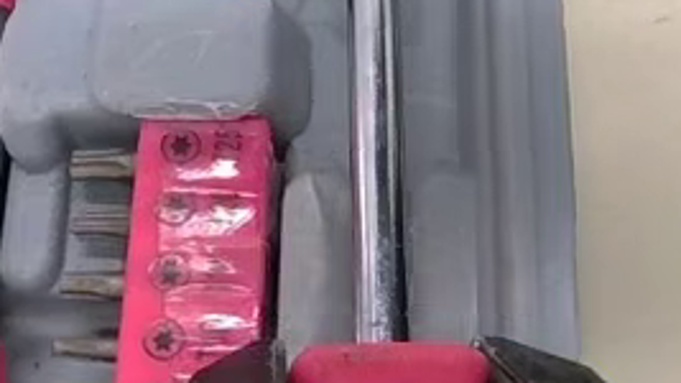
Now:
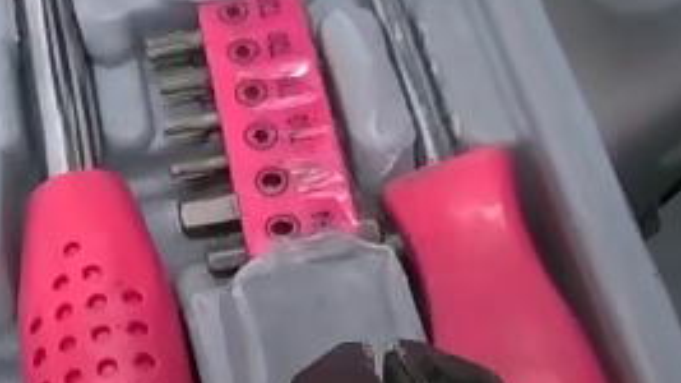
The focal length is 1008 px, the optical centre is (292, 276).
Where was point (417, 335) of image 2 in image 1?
out of view
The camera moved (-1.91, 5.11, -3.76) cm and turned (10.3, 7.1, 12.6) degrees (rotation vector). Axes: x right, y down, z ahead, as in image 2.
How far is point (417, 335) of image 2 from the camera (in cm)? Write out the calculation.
In image 1: out of view, so can't triangulate
Estimated depth ≈ 13.2 cm
